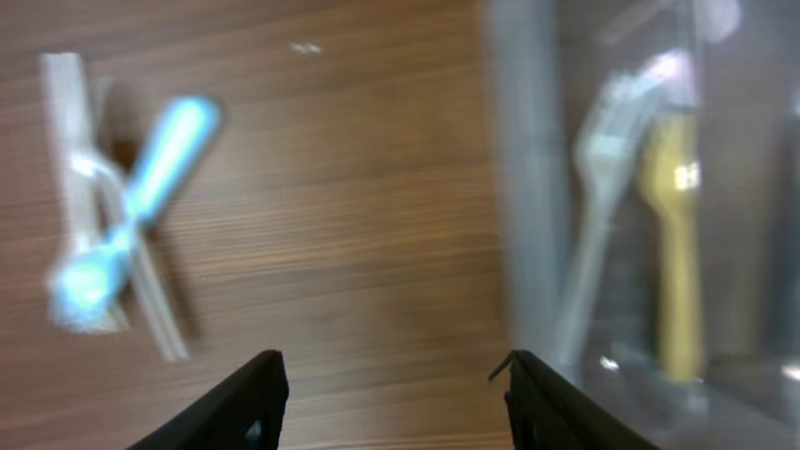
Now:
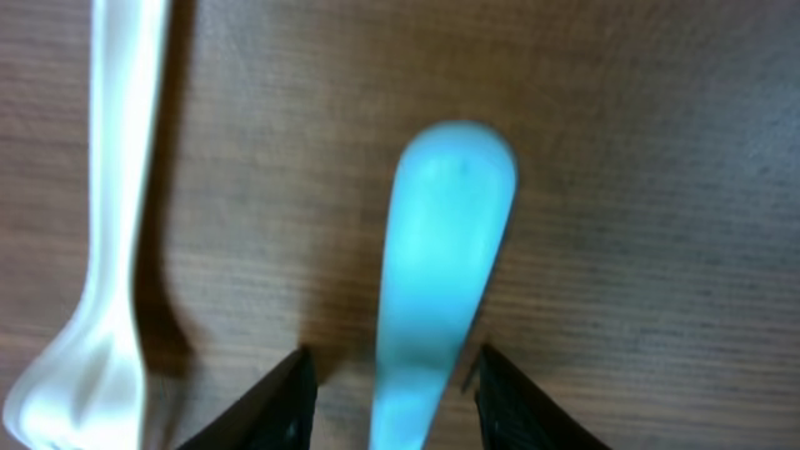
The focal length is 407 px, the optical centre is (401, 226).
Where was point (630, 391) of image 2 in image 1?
[268, 252]
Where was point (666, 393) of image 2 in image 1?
[283, 249]
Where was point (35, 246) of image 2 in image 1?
[32, 246]
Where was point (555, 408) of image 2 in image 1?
on the gripper
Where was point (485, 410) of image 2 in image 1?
on the gripper
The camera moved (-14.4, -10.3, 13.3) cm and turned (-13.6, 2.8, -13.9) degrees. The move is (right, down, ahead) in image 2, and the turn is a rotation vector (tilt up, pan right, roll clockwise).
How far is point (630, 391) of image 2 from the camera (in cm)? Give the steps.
Match in image 1: (268, 252)
Lens distortion: small
Corrected for the turn = (268, 252) rotated by (13.6, -2.8, 13.9) degrees = (252, 118)
Shift in x = 252 - 630 = -378 px
Pixels from centre = 252 - 401 = -149 px
Depth = (focal length × move right - pixels from centre × move ahead) / shift = (407 × (-14.4) - (-149) × 13.3) / (-378) = (-5860.8 - (-1981.7)) / (-378) = -3879.1 / (-378) = 10.3 cm
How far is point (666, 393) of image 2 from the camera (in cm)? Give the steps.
Match in image 1: (283, 249)
Lens distortion: small
Corrected for the turn = (283, 249) rotated by (13.6, -2.8, 13.9) degrees = (268, 119)
Shift in x = 268 - 666 = -398 px
Pixels from centre = 268 - 401 = -133 px
Depth = (focal length × move right - pixels from centre × move ahead) / shift = (407 × (-14.4) - (-133) × 13.3) / (-398) = (-5860.8 - (-1768.9)) / (-398) = -4091.9 / (-398) = 10.3 cm
